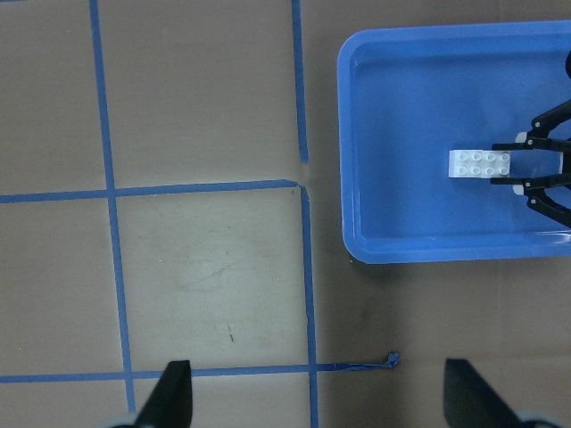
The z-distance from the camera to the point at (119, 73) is 50 centimetres.
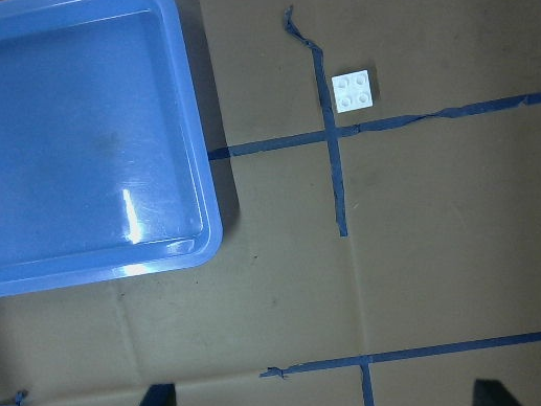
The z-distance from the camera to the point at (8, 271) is 51 centimetres.
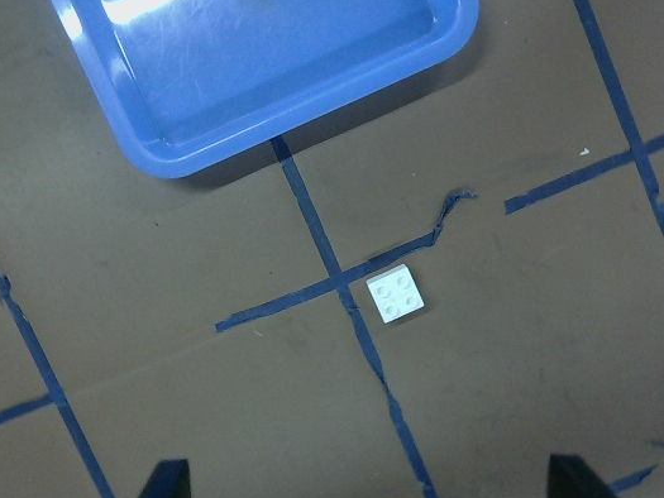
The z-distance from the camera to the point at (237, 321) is 45 centimetres.
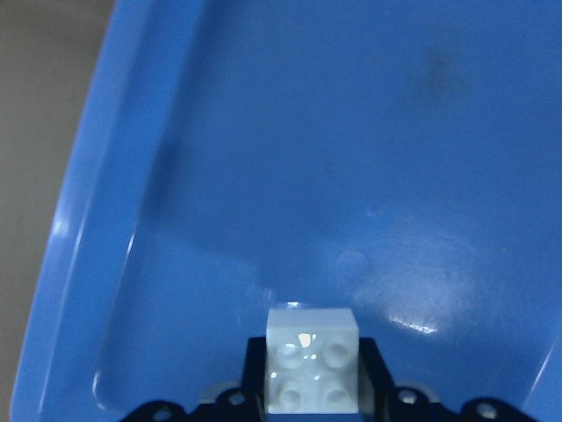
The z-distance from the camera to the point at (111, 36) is 16 centimetres.
